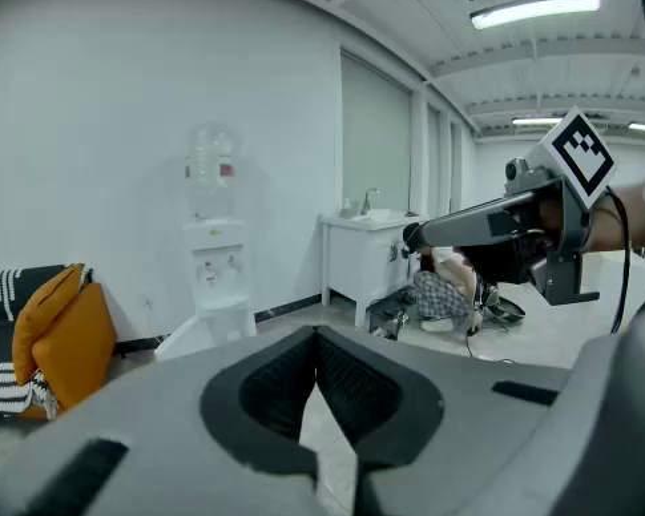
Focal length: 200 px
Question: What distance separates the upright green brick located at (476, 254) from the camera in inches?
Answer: Not in the image

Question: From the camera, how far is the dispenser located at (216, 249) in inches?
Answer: 34.1

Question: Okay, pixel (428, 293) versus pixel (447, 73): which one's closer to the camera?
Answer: pixel (428, 293)

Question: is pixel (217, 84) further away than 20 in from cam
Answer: Yes

